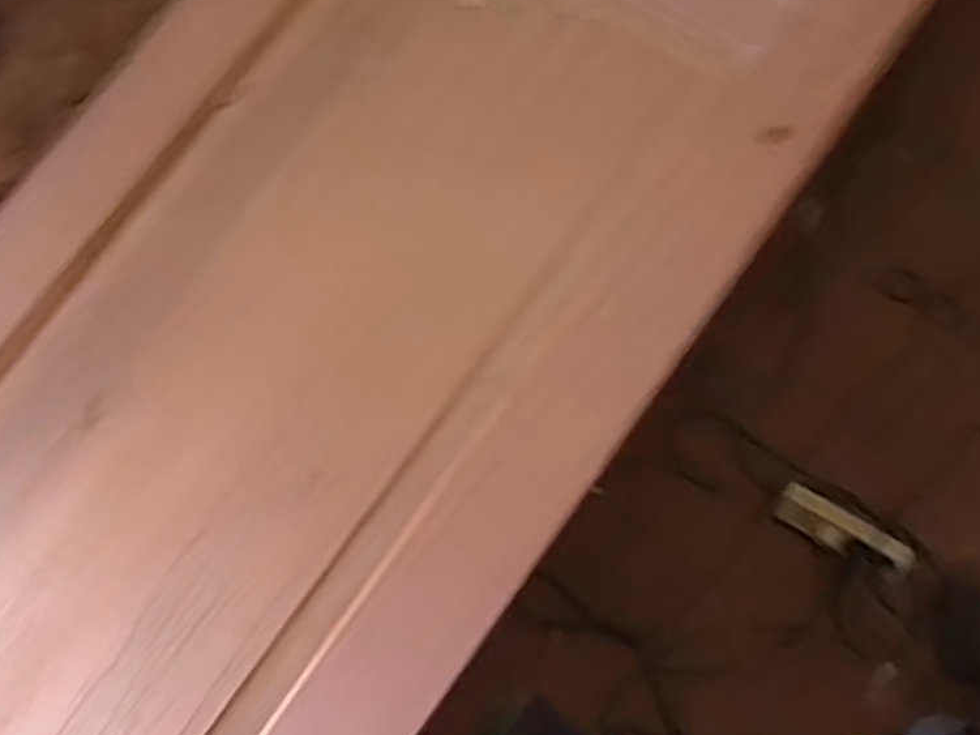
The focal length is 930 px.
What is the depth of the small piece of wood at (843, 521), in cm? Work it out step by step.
Edge pixels: (776, 498), (913, 566)
Physical size: about 24.0 cm
Size in the image = sqrt((913 - 776)^2 + (566 - 498)^2) = 153 px
Distance from the camera = focal length * physical size / size in the image = 930 * 24.0 / 153 = 145.9 cm
